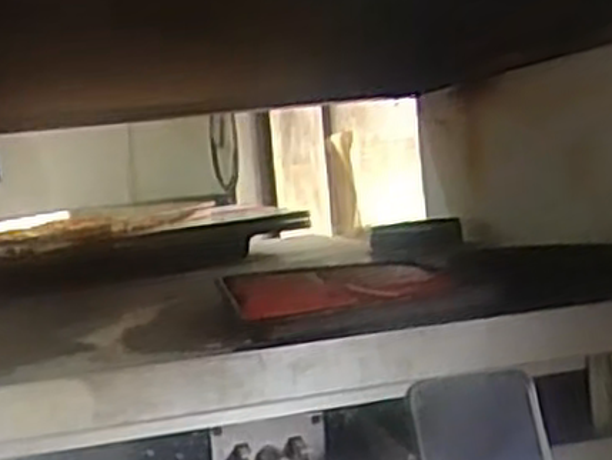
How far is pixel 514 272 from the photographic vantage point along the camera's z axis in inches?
37.85

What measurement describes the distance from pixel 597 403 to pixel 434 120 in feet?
2.960

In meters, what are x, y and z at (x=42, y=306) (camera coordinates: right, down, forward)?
(-0.371, 0.107, 1.374)

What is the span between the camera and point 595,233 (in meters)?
1.360

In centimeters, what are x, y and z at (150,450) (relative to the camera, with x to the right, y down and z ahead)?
(-17.6, 24.9, 111.5)

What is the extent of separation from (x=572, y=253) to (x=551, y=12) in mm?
464

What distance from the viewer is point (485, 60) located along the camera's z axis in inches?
58.70

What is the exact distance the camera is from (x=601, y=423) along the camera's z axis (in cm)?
103.1

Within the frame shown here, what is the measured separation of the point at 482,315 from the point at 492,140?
2.280ft

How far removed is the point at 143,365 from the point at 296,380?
0.145 m

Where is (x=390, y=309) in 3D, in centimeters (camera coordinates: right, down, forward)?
(7.7, 7.4, 94.7)

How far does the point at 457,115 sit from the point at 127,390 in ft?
3.468

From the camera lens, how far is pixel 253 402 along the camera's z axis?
36.63 inches

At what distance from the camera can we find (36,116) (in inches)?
68.60

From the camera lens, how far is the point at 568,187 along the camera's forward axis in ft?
4.587

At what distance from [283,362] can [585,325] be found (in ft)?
1.026

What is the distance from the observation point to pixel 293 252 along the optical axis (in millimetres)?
1758

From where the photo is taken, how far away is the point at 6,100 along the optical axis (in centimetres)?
167.1
